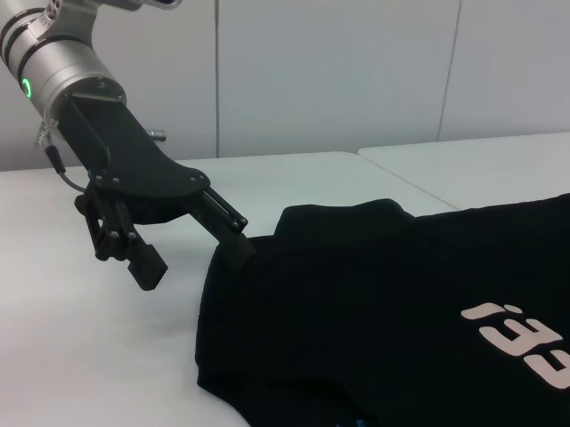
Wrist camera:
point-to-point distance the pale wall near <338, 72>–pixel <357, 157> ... 132 millimeters
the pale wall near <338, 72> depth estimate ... 810 millimeters
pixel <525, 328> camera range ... 397 millimeters
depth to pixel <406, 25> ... 818 millimeters
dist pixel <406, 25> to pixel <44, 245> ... 603 millimeters
